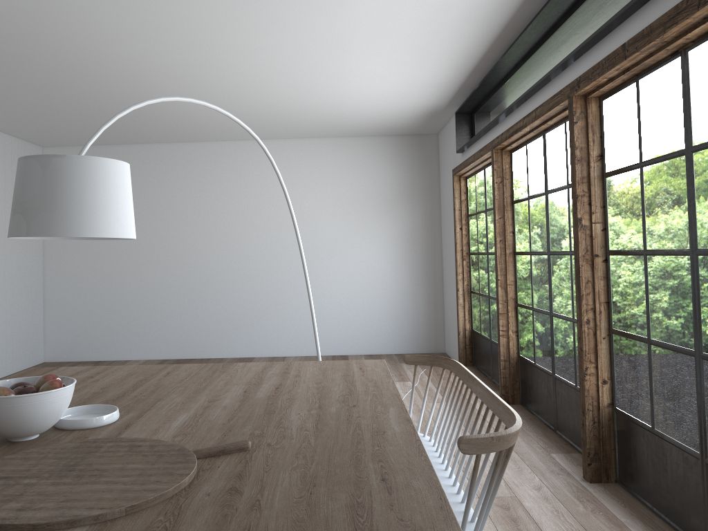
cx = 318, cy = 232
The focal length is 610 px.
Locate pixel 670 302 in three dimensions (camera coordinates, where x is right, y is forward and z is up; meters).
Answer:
(1.60, 2.78, -0.32)

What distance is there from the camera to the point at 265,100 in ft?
19.8

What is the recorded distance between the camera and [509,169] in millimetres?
5218

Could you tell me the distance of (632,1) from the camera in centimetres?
264

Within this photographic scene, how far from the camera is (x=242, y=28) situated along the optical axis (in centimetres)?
412

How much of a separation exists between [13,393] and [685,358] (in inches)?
105

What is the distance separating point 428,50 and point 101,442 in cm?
381

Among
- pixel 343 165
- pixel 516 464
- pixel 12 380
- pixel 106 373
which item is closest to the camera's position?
pixel 12 380

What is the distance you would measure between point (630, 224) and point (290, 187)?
5.30 metres

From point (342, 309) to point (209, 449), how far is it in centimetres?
628

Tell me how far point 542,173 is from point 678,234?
1807mm

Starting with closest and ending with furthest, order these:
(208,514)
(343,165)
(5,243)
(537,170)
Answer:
1. (208,514)
2. (537,170)
3. (5,243)
4. (343,165)

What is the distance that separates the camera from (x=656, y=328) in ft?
9.54

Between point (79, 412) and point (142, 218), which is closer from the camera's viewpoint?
point (79, 412)

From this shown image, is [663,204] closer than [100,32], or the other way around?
[663,204]

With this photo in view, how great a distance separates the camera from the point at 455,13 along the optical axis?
3.97 metres

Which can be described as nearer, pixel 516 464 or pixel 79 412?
pixel 79 412

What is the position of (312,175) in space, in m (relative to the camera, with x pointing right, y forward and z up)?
(-0.08, 8.01, 0.74)

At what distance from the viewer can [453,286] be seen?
23.8 feet

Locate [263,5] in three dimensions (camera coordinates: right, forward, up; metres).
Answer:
(-0.34, 3.75, 1.40)

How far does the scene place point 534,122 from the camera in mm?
4181

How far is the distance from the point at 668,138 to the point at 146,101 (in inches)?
91.1

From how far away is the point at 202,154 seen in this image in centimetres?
806
